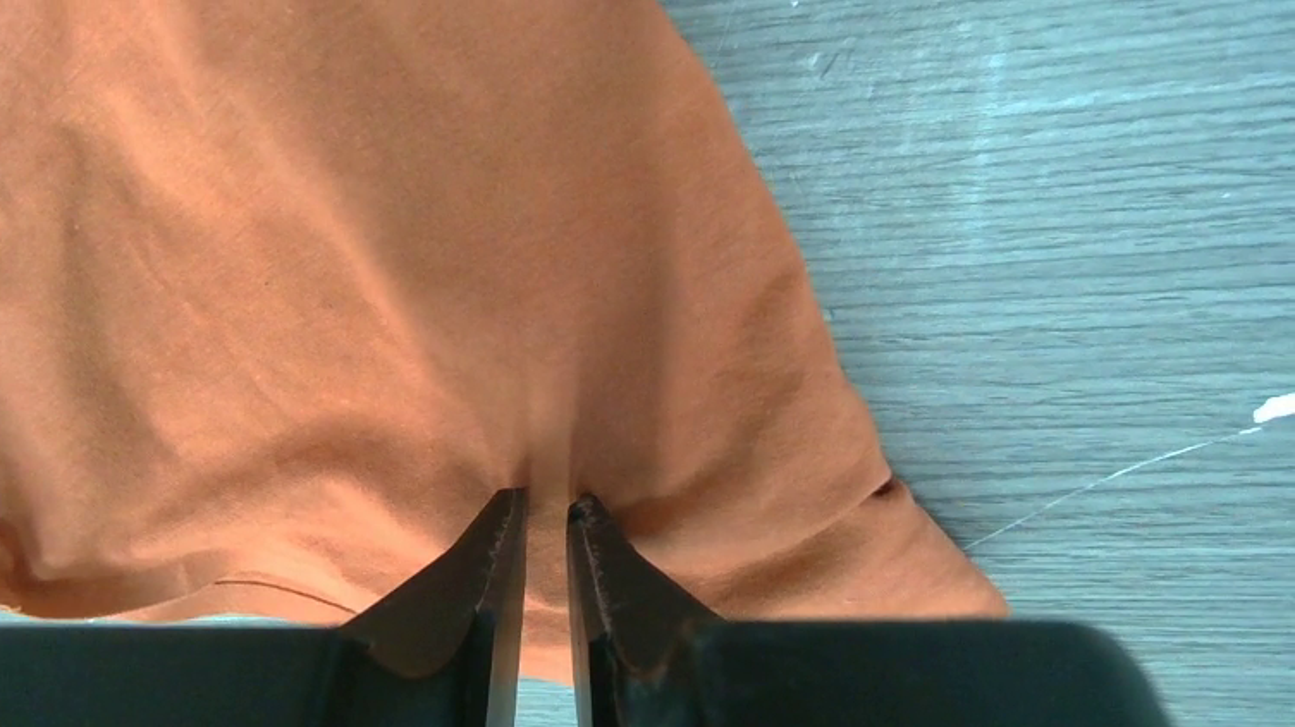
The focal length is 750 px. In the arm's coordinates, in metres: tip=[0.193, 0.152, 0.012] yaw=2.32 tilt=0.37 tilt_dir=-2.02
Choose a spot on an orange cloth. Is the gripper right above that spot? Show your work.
Orange cloth: pixel (310, 265)
Spot straight below the gripper: (541, 510)
Gap right in the image: about -0.037 m
Gap up in the image: about 0.052 m
Image right, in the arm's axes = (cos(yaw), sin(yaw)) = (cos(2.32), sin(2.32)) = (-0.681, 0.732)
Image up, in the arm's axes = (-sin(yaw), cos(yaw)) = (-0.732, -0.681)
Move = gap right * image right + gap up * image up = -0.037 * (-0.681, 0.732) + 0.052 * (-0.732, -0.681) = (-0.013, -0.062) m
Target = tip + move = (0.193, 0.152) + (-0.013, -0.062) = (0.180, 0.090) m
Distance to move = sqrt((-0.013)^2 + (-0.062)^2) = 0.063 m
Lined up (within 0.02 m)? 0.063 >= 0.02, so no
